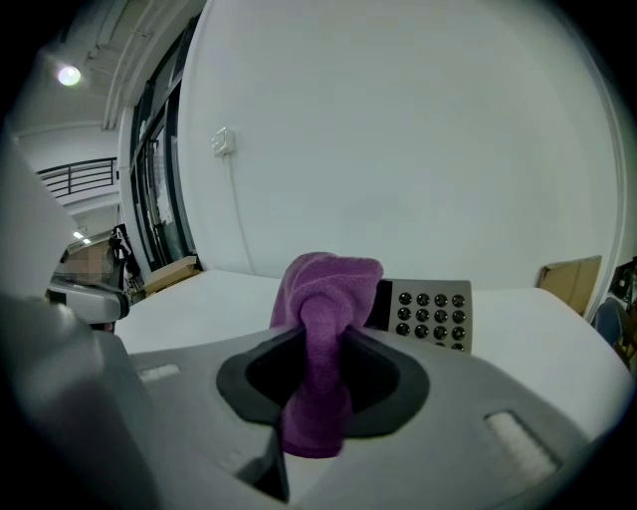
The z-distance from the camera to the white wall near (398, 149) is 303 mm.
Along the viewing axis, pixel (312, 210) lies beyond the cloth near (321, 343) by 337 mm.
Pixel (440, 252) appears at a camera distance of 342 mm.
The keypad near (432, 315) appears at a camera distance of 93 mm.
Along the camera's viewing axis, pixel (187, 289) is 454 mm out.
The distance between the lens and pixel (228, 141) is 431 mm.
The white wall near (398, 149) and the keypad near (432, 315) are 380 mm apart.
